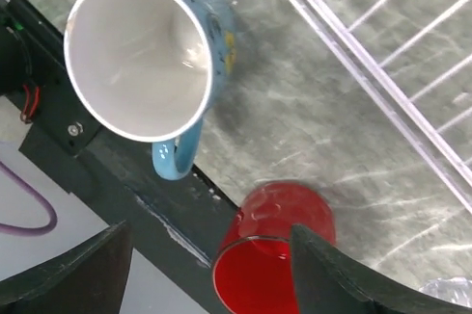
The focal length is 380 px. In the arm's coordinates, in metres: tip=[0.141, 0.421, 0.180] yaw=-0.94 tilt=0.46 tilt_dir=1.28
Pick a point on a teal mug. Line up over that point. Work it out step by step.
Teal mug: pixel (151, 37)
Going straight down, the gripper lands at: (279, 107)
Offset right in the image ≈ -0.094 m
Offset up in the image ≈ 0.050 m
Image right, in the arm's axes = (cos(yaw), sin(yaw)) = (cos(-0.94), sin(-0.94)) = (0.590, -0.808)
Image up, in the arm's axes = (-sin(yaw), cos(yaw)) = (0.808, 0.590)
Move = offset right × image right + offset up × image up = -0.094 × (0.590, -0.808) + 0.050 × (0.808, 0.590) = (-0.015, 0.105) m
New position = tip + move = (0.141, 0.421) + (-0.015, 0.105) = (0.126, 0.526) m
Distance to move = √((-0.015)² + 0.105²) = 0.106 m
Lined up before the move (within 0.02 m)? 0.106 ≥ 0.02, so no
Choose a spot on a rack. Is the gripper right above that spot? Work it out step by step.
Rack: pixel (466, 136)
Going straight down, the gripper lands at: (279, 107)
Offset right in the image ≈ 0.130 m
Offset up in the image ≈ -0.008 m
Image right, in the arm's axes = (cos(yaw), sin(yaw)) = (cos(-0.94), sin(-0.94)) = (0.590, -0.808)
Image up, in the arm's axes = (-sin(yaw), cos(yaw)) = (0.808, 0.590)
Move = offset right × image right + offset up × image up = 0.130 × (0.590, -0.808) + (-0.008) × (0.808, 0.590) = (0.070, -0.110) m
New position = tip + move = (0.141, 0.421) + (0.070, -0.110) = (0.211, 0.311) m
Distance to move = √(0.070² + (-0.110)²) = 0.130 m
Lined up (within 0.02 m)? 0.130 ≥ 0.02, so no
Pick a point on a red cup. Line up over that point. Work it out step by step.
Red cup: pixel (251, 274)
Going straight down, the gripper lands at: (279, 107)
Offset right in the image ≈ -0.007 m
Offset up in the image ≈ -0.129 m
Image right, in the arm's axes = (cos(yaw), sin(yaw)) = (cos(-0.94), sin(-0.94)) = (0.590, -0.808)
Image up, in the arm's axes = (-sin(yaw), cos(yaw)) = (0.808, 0.590)
Move = offset right × image right + offset up × image up = -0.007 × (0.590, -0.808) + (-0.129) × (0.808, 0.590) = (-0.108, -0.070) m
New position = tip + move = (0.141, 0.421) + (-0.108, -0.070) = (0.033, 0.351) m
Distance to move = √((-0.108)² + (-0.070)²) = 0.129 m
Lined up before the move (within 0.02 m)? 0.129 ≥ 0.02, so no
